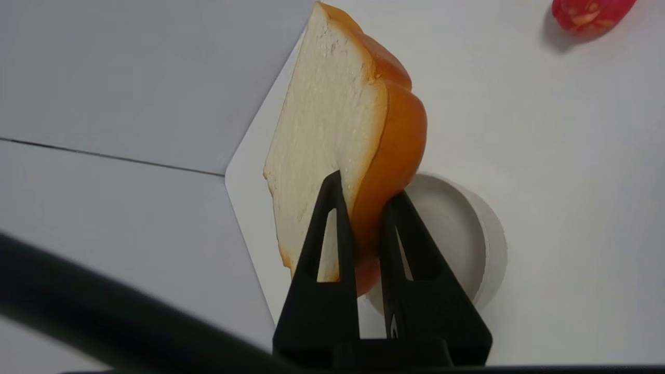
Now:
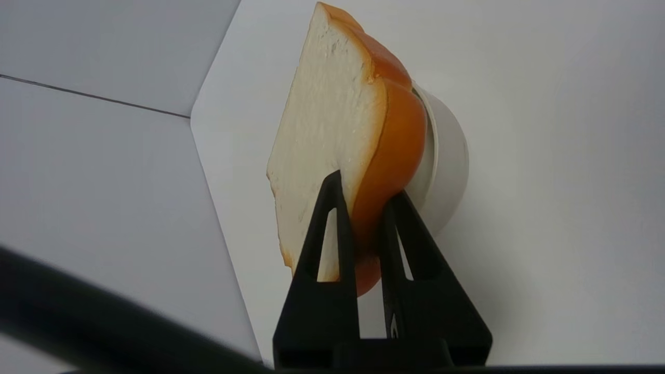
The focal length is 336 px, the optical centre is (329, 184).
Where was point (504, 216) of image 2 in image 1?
[538, 296]
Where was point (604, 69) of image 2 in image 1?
[614, 183]
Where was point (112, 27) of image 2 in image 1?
[166, 104]
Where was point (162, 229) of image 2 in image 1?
[210, 288]
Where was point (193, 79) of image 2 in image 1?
[230, 143]
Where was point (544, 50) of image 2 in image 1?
[563, 161]
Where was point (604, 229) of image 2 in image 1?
[627, 315]
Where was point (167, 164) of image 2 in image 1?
[209, 223]
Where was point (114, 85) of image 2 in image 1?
[162, 152]
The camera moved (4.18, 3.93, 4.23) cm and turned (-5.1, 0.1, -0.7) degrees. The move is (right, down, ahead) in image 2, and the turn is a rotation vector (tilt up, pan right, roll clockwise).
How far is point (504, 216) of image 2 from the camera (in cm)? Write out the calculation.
Same point in image 1: (538, 296)
Lens distortion: small
Without the rotation = (538, 296) rotated by (5.1, -0.1, 0.7) degrees = (531, 266)
Shift in y = 266 - 216 = 50 px
Pixels from centre = 266 - 184 = 82 px
Depth = (focal length * move down - pixels from centre * move ahead) / shift = (336 * 3.93 - 82 * 4.23) / 50 = (1320.48 - 346.86) / 50 = 973.62 / 50 = 19.5 cm
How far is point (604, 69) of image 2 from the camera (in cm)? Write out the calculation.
Same point in image 1: (614, 183)
Lens distortion: small
Without the rotation = (614, 183) rotated by (5.1, -0.1, 0.7) degrees = (614, 157)
Shift in y = 157 - 69 = 88 px
Pixels from centre = 157 - 184 = -27 px
Depth = (focal length * move down - pixels from centre * move ahead) / shift = (336 * 3.93 - (-27) * 4.23) / 88 = (1320.48 - (-114.21)) / 88 = 1434.69 / 88 = 16.3 cm
